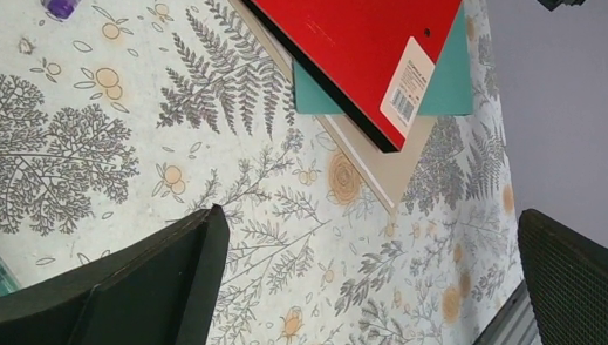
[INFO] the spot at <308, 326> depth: 0.361 m
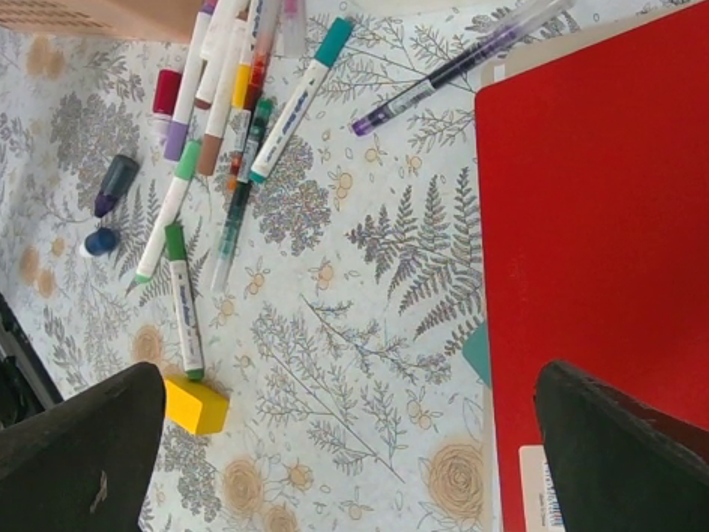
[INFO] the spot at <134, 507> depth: 0.127 m
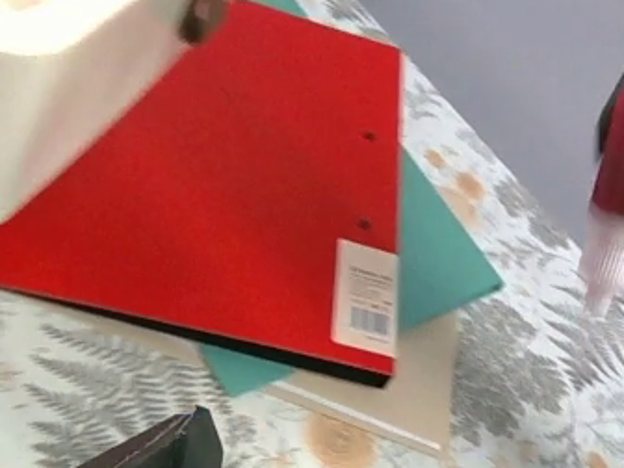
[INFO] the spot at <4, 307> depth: 0.440 m
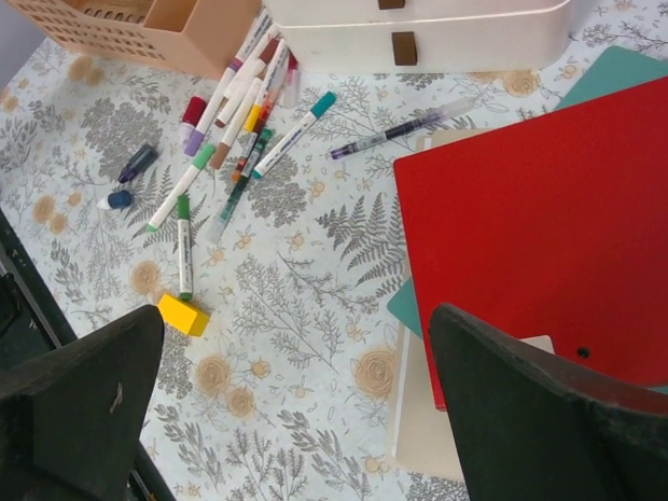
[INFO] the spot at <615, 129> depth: 0.396 m
